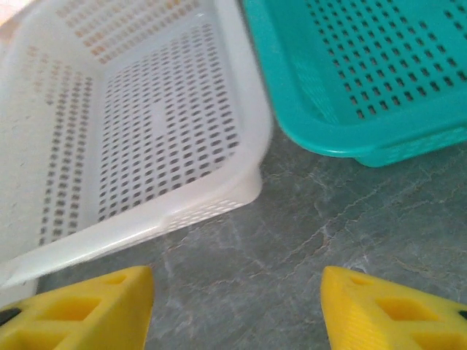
Would taping a card over the right half of the image leave the white basket at (135, 111) mostly uncovered?

Yes

Which image direction, right or left, takes a centred tool toward the white basket at (135, 111)?

Left

